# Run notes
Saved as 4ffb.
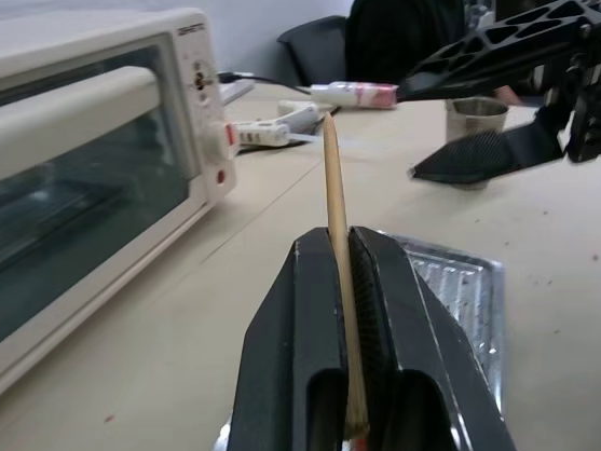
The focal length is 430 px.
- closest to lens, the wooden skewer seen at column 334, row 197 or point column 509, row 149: the wooden skewer seen at column 334, row 197
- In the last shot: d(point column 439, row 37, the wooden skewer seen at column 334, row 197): 97.3 centimetres
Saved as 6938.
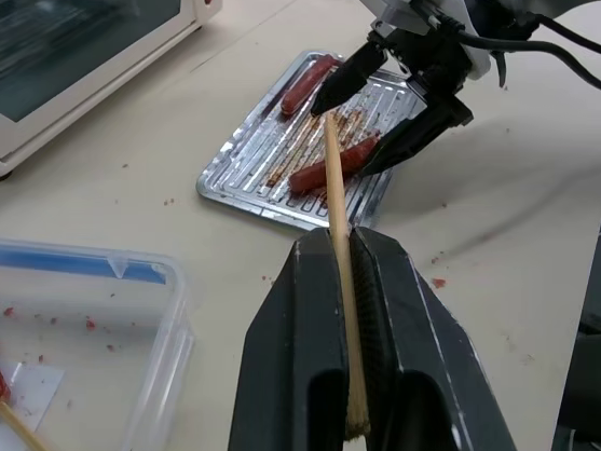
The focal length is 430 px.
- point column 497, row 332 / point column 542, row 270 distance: 6.0 centimetres
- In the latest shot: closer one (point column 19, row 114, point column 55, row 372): point column 55, row 372
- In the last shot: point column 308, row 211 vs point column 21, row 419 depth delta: 7.7 centimetres
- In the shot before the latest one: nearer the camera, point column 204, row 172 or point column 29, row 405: point column 29, row 405
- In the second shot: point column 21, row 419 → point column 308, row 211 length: 20.7 centimetres
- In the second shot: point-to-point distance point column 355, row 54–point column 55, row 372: 29.6 centimetres
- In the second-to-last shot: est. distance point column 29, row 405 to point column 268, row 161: 35.5 centimetres
